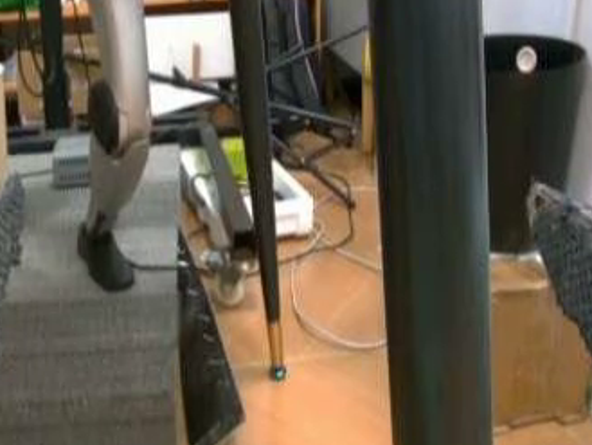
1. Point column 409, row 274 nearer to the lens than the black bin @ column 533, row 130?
yes
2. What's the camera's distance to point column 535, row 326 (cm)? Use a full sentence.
Point column 535, row 326 lies at roughly 97.5 cm from the camera.
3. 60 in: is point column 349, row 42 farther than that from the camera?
yes
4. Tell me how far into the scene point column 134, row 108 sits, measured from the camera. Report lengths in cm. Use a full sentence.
In this image, the depth of point column 134, row 108 is roughly 90.5 cm.
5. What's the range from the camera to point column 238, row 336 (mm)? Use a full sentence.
The depth of point column 238, row 336 is 1184 mm.
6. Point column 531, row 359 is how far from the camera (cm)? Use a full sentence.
In camera coordinates, point column 531, row 359 has a depth of 99.3 cm.
